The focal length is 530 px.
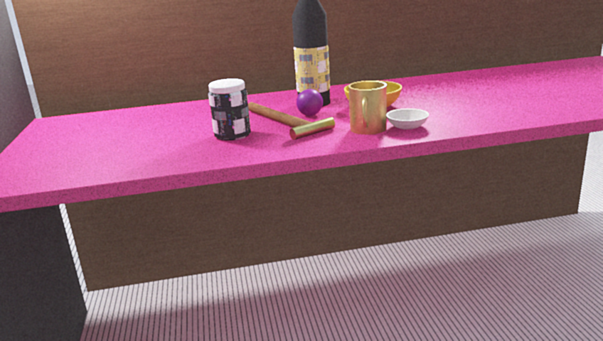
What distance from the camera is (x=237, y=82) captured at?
1180 mm

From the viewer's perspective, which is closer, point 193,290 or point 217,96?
point 217,96

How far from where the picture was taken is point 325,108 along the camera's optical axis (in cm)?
139.2

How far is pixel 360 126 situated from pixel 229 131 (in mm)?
290

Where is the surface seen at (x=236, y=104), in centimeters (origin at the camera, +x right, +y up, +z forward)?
(-14.2, 14.4, 116.7)

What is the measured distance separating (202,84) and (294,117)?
535mm

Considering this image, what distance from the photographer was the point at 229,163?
1.07m

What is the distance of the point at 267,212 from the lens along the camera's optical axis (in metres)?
1.87

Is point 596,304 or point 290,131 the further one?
point 596,304

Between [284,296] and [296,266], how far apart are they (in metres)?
0.18

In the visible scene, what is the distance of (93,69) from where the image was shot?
1.59 metres

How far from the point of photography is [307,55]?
1352 mm

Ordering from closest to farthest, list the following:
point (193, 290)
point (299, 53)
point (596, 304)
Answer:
point (299, 53) < point (596, 304) < point (193, 290)

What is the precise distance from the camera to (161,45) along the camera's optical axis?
5.258 ft

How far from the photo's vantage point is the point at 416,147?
3.635 ft

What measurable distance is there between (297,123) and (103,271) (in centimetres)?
101.8

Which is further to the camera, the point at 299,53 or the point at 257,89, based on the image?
the point at 257,89

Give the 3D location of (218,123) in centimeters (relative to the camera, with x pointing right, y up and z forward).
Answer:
(-18.4, 10.3, 118.4)

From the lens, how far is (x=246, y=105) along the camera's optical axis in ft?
3.91

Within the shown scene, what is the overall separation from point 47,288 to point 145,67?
688 millimetres

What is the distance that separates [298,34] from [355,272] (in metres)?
0.89

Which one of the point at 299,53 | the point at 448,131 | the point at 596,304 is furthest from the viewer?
the point at 596,304

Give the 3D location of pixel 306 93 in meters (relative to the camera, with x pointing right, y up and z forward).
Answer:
(0.011, 0.188, 1.302)
